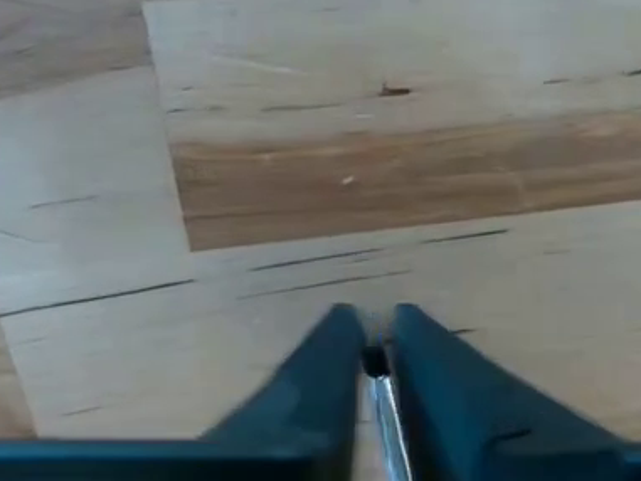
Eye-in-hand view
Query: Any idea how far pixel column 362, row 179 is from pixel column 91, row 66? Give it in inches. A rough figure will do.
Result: ~2in
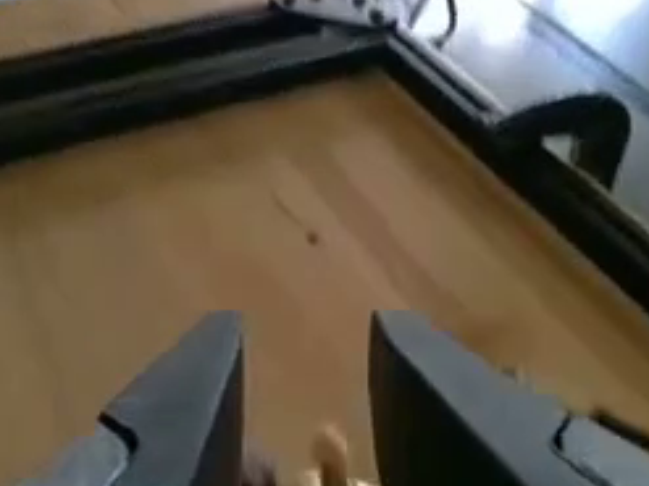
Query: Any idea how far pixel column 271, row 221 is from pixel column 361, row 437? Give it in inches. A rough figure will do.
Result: ~5in
